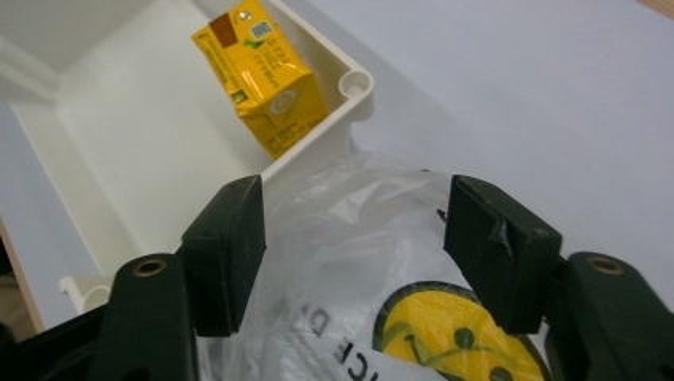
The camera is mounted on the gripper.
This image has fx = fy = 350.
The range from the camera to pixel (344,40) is 30 centimetres.
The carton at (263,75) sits 16 centimetres from the camera.
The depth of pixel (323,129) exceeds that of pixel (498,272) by 10 centimetres.
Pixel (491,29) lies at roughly 27 centimetres from the camera.
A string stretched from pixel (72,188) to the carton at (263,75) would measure 21 centimetres.
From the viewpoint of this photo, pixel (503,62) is 26 centimetres away.
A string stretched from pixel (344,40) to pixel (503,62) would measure 13 centimetres.
